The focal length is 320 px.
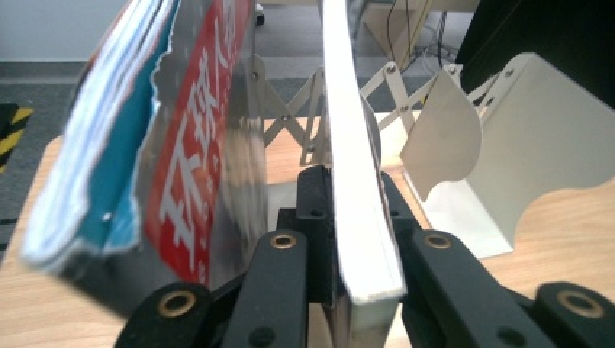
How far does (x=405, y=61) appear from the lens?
68.47 inches

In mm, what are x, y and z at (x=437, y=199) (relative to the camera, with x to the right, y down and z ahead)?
(163, 32, 396)

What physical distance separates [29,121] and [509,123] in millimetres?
1591

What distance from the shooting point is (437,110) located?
32.5cm

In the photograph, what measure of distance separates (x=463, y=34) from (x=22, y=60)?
88.20 inches

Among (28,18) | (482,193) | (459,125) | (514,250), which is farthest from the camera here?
(28,18)

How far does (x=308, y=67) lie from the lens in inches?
64.19

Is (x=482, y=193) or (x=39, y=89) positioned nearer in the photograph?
(x=482, y=193)

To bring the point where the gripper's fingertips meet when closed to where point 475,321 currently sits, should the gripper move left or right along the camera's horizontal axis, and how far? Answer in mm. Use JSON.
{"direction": "right", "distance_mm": 17}

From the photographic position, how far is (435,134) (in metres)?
0.334

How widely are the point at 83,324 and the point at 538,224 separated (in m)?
0.501

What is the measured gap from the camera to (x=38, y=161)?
111.6cm

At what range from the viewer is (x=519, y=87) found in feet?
1.095

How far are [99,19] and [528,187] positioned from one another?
1520mm

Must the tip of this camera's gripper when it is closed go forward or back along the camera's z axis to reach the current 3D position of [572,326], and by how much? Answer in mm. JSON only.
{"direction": "back", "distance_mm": 64}

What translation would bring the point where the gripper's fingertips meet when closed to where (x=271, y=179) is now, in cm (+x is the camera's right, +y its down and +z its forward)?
(-5.3, -0.1, 26.8)

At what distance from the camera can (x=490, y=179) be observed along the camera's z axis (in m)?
0.381

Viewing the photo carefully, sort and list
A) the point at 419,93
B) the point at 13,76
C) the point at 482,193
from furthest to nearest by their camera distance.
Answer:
the point at 13,76, the point at 482,193, the point at 419,93

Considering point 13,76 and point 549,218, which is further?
point 13,76

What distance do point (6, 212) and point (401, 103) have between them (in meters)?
1.251

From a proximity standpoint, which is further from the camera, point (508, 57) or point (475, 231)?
point (508, 57)

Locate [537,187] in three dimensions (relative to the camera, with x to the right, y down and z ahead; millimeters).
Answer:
(239, 14, 326)

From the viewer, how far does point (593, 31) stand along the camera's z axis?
1.115 metres

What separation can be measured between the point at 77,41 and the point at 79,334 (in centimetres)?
143.8

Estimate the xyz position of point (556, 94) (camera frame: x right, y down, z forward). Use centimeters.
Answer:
(23.8, -7.6, 29.9)

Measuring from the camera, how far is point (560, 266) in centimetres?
35.8

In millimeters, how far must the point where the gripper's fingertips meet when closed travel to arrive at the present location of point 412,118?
279
